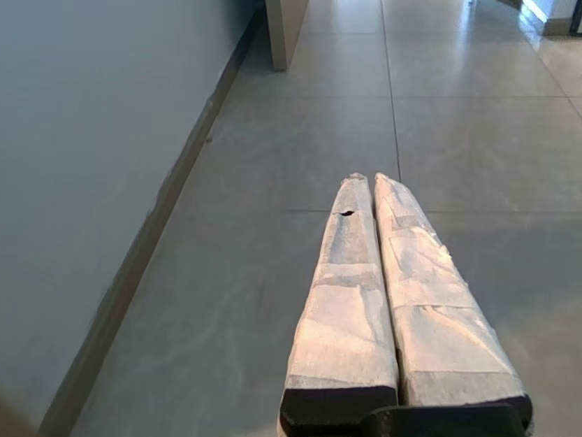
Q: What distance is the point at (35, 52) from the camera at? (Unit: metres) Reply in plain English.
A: It's about 0.71m away.
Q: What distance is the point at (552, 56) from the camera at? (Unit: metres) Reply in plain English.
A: It's about 1.73m away.
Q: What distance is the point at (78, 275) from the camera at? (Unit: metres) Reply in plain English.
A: It's about 0.82m away.
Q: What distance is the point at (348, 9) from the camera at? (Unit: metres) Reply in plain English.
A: It's about 2.28m away.
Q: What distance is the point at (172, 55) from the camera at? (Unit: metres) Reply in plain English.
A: It's about 1.21m away.
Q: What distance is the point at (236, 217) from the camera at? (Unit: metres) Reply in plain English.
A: It's about 1.16m away.
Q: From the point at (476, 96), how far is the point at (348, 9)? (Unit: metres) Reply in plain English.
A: That's roughly 1.04m.
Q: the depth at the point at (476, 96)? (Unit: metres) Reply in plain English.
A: The camera is 1.53m from the point at (476, 96).
